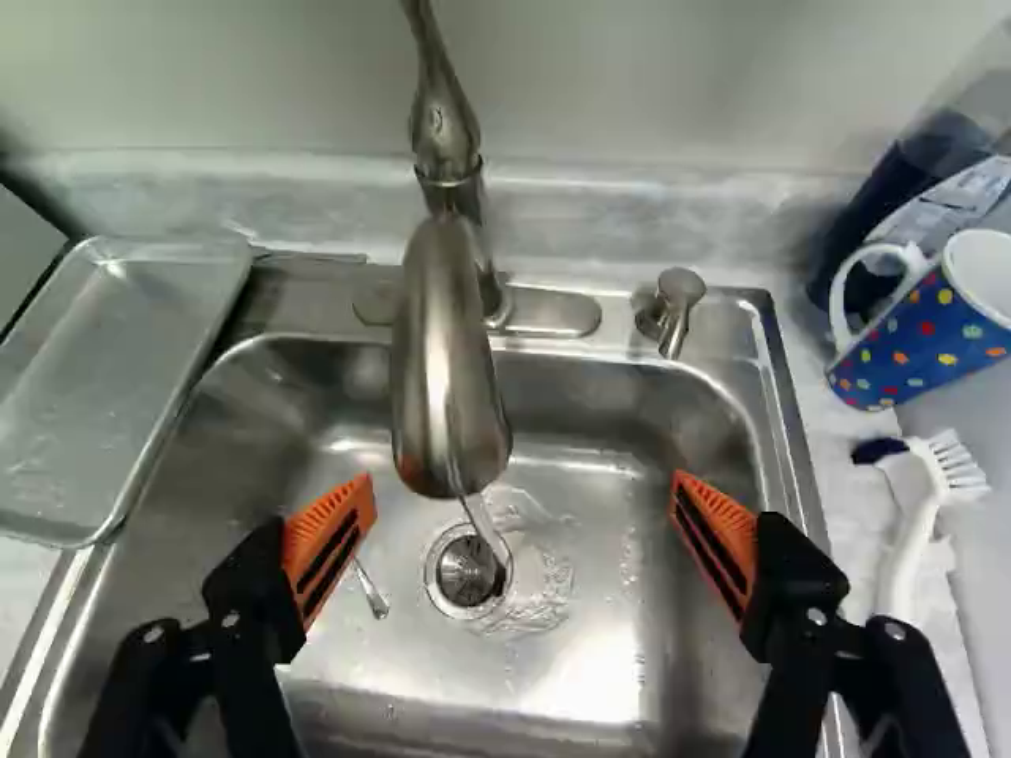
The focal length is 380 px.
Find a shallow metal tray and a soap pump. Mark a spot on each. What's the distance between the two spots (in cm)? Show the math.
Shallow metal tray: at (127, 371), depth ≈ 37.9 cm
Soap pump: at (675, 308), depth ≈ 35.1 cm
Offset across the image ≈ 55.1 cm
Depth offset = 37.9 - 35.1 = 2.8 cm
Total distance = √(offset across the image² + depth offset²) = √(55.1² + 2.8²) = 55.2 cm
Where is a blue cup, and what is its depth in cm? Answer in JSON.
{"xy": [924, 340], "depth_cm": 26.0}
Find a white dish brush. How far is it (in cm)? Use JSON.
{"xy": [917, 514], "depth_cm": 28.7}
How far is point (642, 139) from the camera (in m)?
0.34
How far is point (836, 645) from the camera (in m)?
0.10
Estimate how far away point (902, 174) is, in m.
0.26
